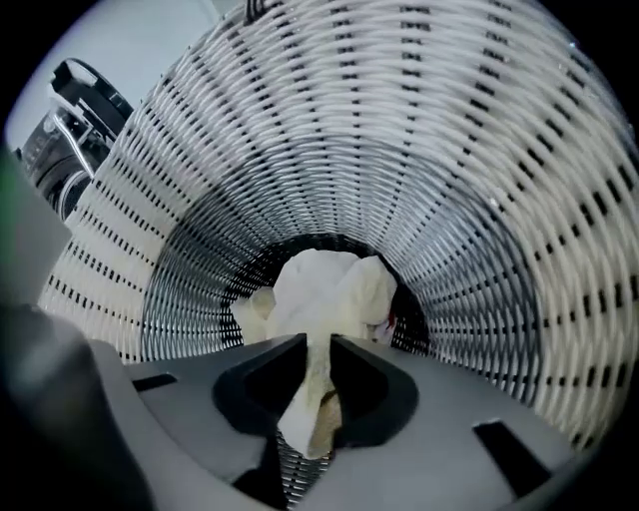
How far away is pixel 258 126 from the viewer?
0.109 m

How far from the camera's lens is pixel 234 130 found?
11.0 cm

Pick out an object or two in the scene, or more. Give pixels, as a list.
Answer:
- basket wall (399, 131)
- cream cloth (324, 290)

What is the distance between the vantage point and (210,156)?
0.415ft

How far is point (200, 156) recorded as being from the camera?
12.1 cm

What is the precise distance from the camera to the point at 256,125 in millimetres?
108

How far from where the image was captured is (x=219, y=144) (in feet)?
0.390
